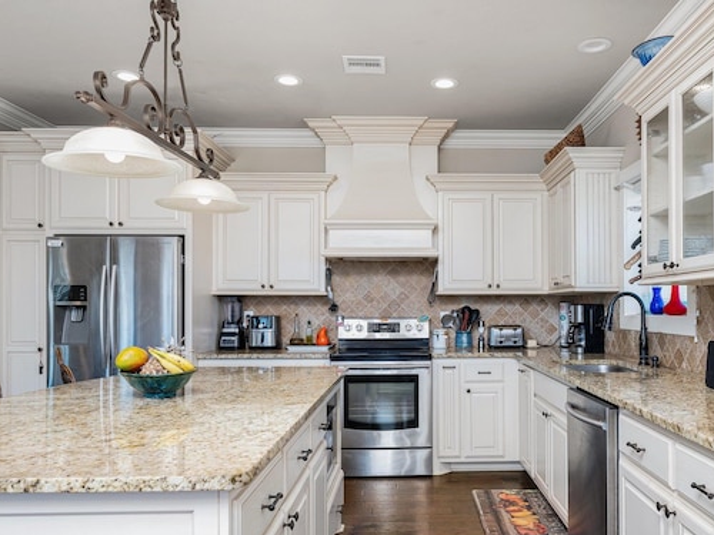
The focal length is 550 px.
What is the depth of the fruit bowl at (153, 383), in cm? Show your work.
Endpoints: (120, 373), (194, 372)
Physical size ≈ 26.0 cm
Size in pixels = √((194 - 120)² + (373 - 372)²) = 74 px
Distance = focal length · physical size / size in pixels = 550 · 26.0 / 74 = 193.2 cm
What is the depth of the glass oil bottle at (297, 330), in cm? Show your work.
Endpoints: (296, 312), (296, 344)
Physical size ≈ 26.6 cm
Size in pixels = 344 - 312 = 32 px
Distance = focal length · physical size / size in pixels = 550 · 26.6 / 32 = 457.2 cm
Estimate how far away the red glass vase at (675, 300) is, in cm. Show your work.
Endpoints: (675, 284), (675, 316)
Physical size ≈ 17.1 cm
Size in pixels = 316 - 284 = 32 px
Distance = focal length · physical size / size in pixels = 550 · 17.1 / 32 = 293.9 cm
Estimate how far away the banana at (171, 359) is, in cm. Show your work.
Endpoints: (148, 352), (195, 368)
Physical size ≈ 18.0 cm
Size in pixels = √((195 - 148)² + (368 - 352)²) = 50 px
Distance = focal length · physical size / size in pixels = 550 · 18.0 / 50 = 198.0 cm
